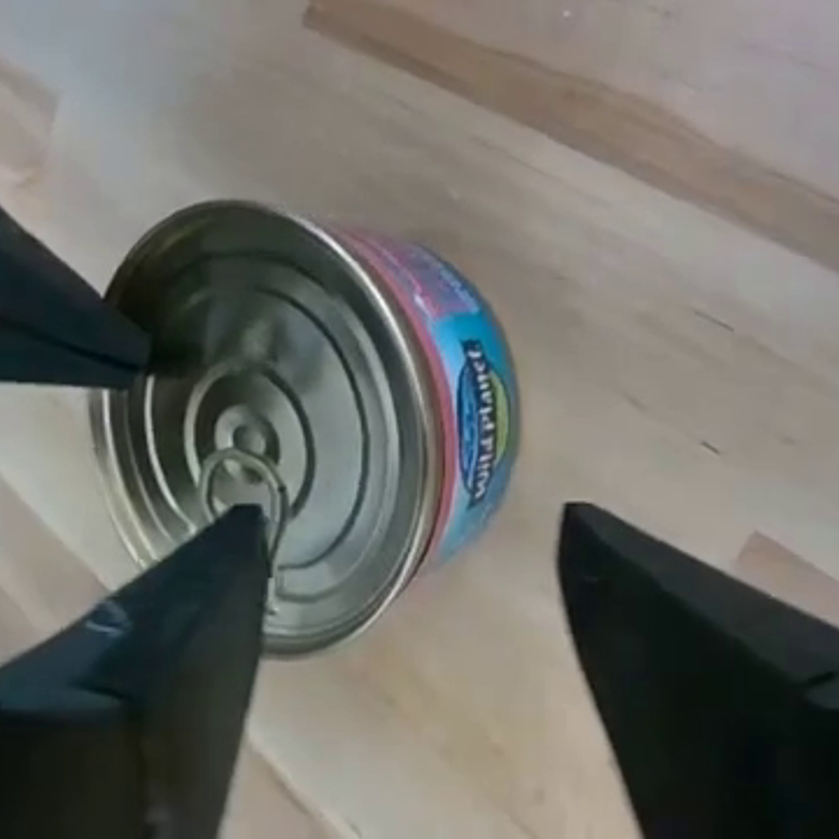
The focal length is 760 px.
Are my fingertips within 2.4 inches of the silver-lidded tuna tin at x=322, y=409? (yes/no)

Yes

